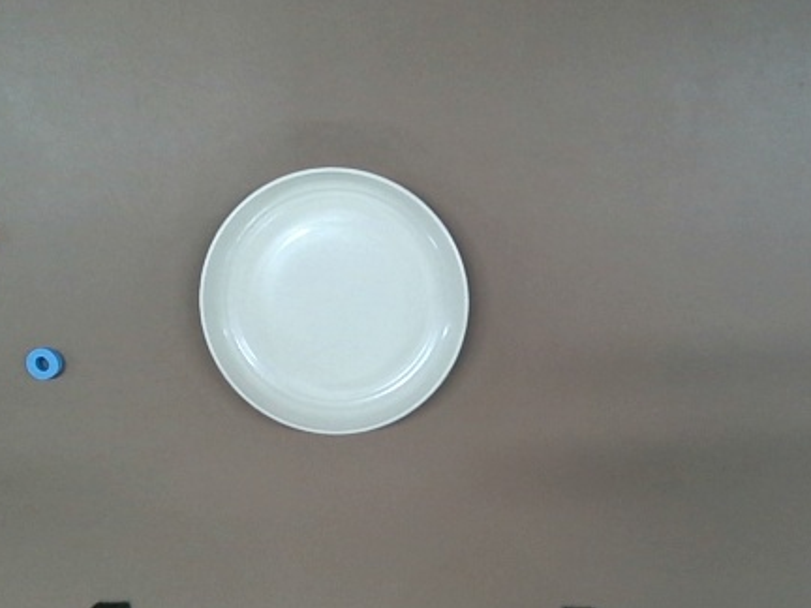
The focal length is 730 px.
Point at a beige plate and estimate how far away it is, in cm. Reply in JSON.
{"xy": [335, 301], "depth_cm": 55.4}
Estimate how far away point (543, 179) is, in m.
0.54
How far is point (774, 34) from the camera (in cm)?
52.5
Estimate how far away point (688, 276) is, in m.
0.56
